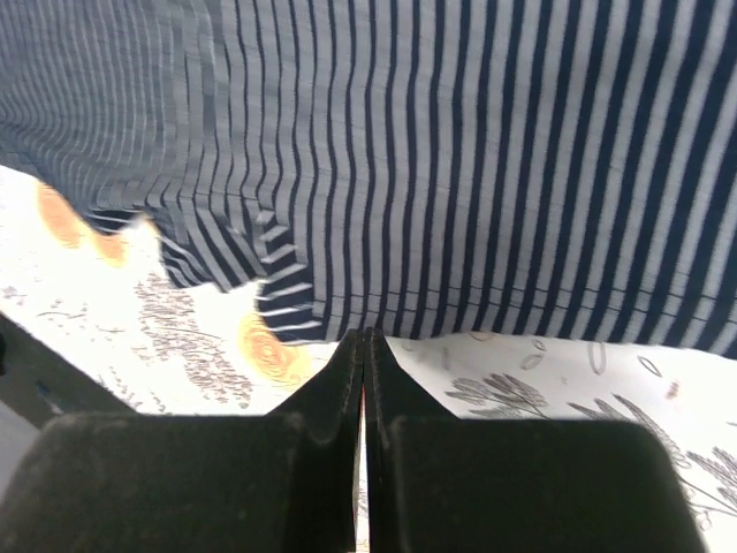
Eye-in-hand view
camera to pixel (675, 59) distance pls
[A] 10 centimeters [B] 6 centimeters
[A] 10 centimeters

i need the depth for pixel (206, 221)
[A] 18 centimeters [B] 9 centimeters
[A] 18 centimeters

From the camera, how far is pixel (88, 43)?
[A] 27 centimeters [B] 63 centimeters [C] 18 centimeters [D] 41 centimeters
[C] 18 centimeters

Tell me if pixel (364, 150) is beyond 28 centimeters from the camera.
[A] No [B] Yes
[A] No

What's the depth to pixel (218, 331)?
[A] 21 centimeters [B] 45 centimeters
[A] 21 centimeters

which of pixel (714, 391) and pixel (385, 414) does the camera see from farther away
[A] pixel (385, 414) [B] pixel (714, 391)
[B] pixel (714, 391)

